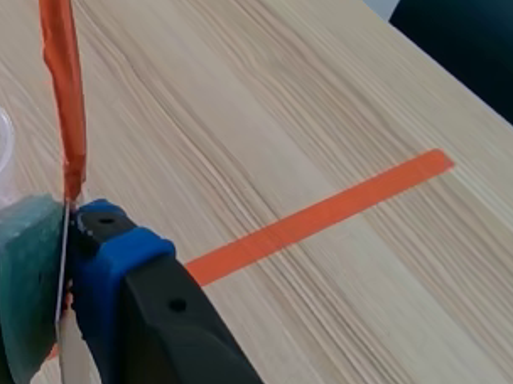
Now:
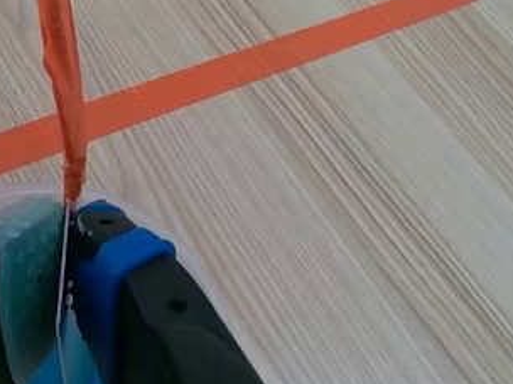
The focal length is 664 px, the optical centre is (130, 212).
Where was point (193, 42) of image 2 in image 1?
[213, 231]
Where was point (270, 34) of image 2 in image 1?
[275, 217]
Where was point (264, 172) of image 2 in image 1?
[266, 334]
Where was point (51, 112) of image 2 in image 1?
hidden
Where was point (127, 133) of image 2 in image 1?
hidden
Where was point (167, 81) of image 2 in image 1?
[193, 265]
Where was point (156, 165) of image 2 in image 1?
hidden
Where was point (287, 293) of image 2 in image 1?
out of view
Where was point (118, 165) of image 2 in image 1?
hidden
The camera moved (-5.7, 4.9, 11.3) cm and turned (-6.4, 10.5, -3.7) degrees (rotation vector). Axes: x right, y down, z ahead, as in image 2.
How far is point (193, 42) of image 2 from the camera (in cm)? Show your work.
Match in image 1: (213, 231)
Lens distortion: small
Corrected for the turn = (213, 231) rotated by (6.4, -10.5, 3.7) degrees = (92, 158)
Disparity in y = 158 - 42 = 116 px
Pixels from centre = 158 - 212 = -54 px
Depth = (focal length * move down - pixels from centre * move ahead) / disparity = (664 * 4.9 - (-54) * 11.3) / 116 = (3253.6 - (-610.2)) / 116 = 3863.8 / 116 = 33.3 cm
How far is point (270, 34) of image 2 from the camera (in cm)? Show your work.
Match in image 1: (275, 217)
Lens distortion: small
Corrected for the turn = (275, 217) rotated by (6.4, -10.5, 3.7) degrees = (153, 148)
Disparity in x = 153 - 270 = -117 px
Pixels from centre = 153 - 130 = 23 px
Depth = (focal length * move right - pixels from centre * move ahead) / disparity = (664 * (-5.7) - 23 * 11.3) / (-117) = (-3784.8 - 259.9) / (-117) = -4044.7 / (-117) = 34.6 cm
